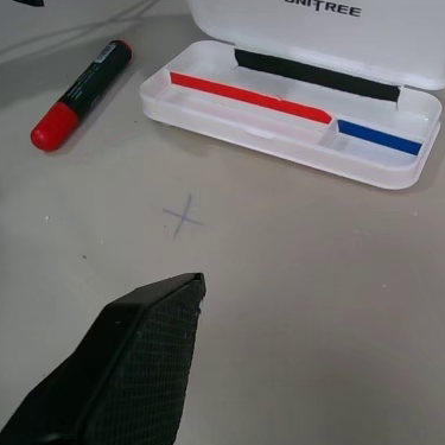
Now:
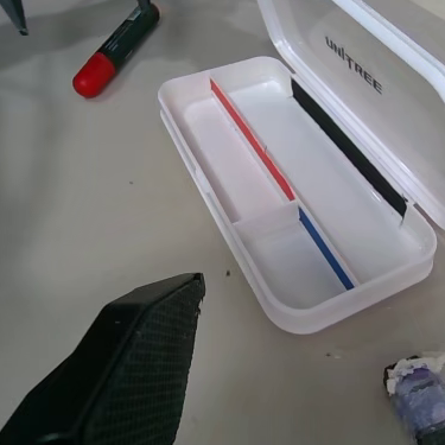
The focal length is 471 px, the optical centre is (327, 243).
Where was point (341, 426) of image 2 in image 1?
out of view
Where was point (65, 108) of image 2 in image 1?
[22, 165]
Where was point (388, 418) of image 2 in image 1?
out of view
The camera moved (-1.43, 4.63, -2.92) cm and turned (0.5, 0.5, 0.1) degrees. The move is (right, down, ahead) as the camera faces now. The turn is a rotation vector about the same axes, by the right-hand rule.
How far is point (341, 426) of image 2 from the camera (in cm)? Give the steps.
Same point in image 1: out of view, so can't triangulate
Depth ≈ 18.3 cm
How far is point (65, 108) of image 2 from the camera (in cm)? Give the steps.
Same point in image 1: (22, 165)
Lens distortion: small
With the camera's turn undone = (22, 165) rotated by (-0.5, -0.5, -0.1) degrees = (16, 169)
Disparity in y = 169 − 108 = 61 px
Pixels from centre = 169 − 243 = -74 px
Depth = (focal length × move down − pixels from centre × move ahead) / disparity = (471 × 4.63 − (-74) × (-2.92)) / 61 = (2180.73 − 216.08) / 61 = 1964.65 / 61 = 32.2 cm
